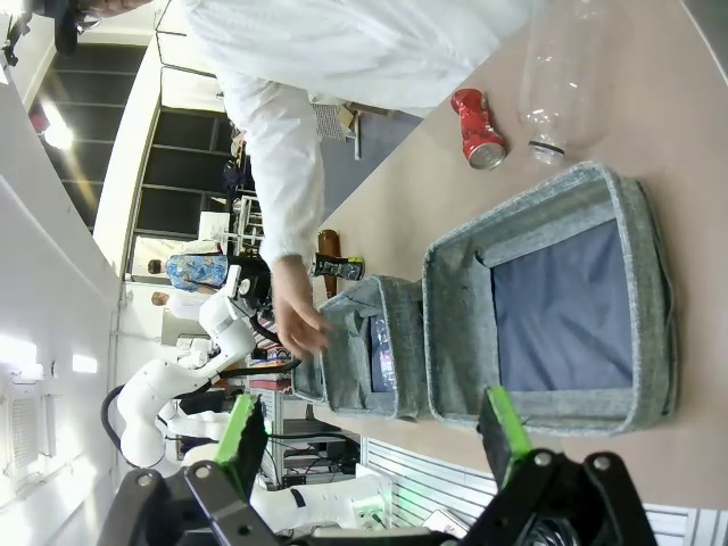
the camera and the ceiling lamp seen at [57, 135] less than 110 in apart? Nope.
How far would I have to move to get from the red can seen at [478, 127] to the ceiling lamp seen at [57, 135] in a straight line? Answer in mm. The distance is about 5411 mm.
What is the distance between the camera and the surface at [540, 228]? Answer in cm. It's 43.7 cm away.
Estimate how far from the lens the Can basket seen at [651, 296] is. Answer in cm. It's roughly 26.6 cm from the lens.
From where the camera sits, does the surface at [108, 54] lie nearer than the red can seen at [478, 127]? Nope.
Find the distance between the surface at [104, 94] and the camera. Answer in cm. Depth: 445.6 cm.
